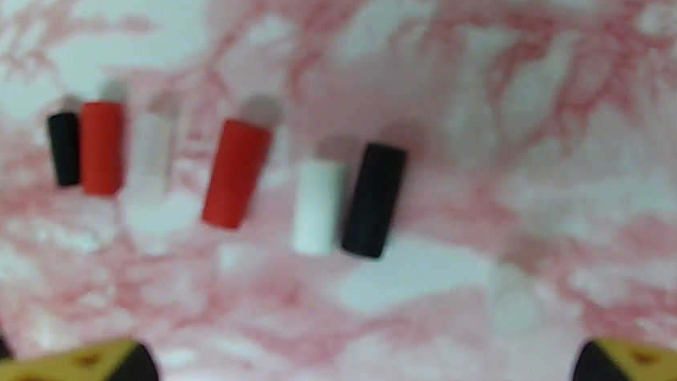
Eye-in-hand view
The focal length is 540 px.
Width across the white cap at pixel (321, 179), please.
1.6cm.
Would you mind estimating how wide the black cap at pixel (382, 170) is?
1.4cm.
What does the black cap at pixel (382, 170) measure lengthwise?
3.7cm.
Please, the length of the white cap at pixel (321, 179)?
3.2cm.
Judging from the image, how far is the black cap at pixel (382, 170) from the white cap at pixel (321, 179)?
2.0cm.
